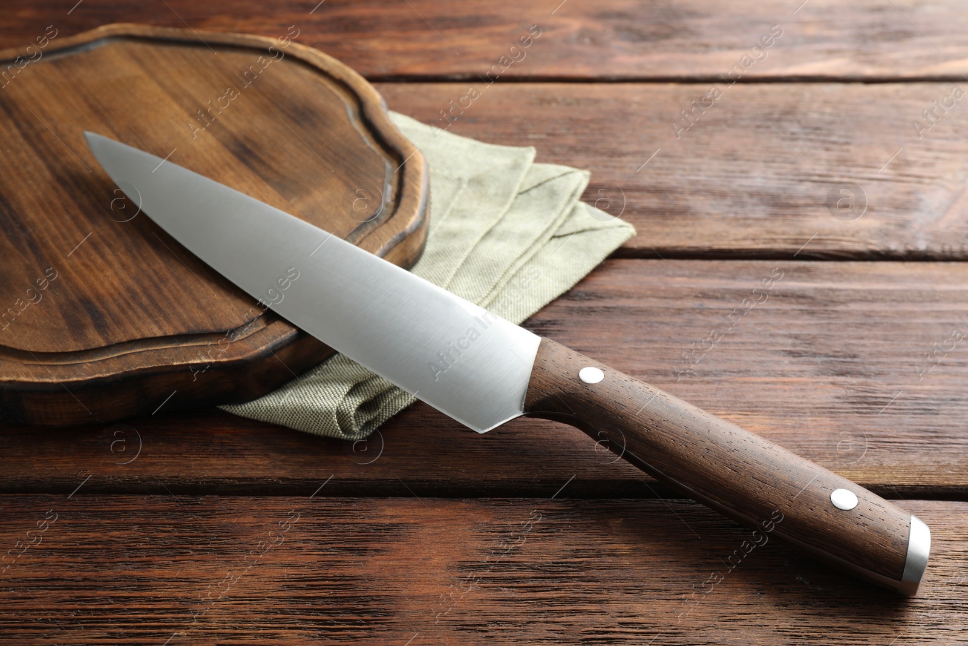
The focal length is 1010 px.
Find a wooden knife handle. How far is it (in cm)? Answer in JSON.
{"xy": [731, 470], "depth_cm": 27.9}
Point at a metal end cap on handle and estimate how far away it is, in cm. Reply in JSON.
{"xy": [916, 557], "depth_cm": 26.5}
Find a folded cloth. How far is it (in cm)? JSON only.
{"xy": [470, 258], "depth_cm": 37.7}
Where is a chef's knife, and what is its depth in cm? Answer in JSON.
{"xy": [515, 371], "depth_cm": 30.2}
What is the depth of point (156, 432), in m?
0.325
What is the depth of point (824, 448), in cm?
32.2
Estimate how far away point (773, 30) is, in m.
0.496
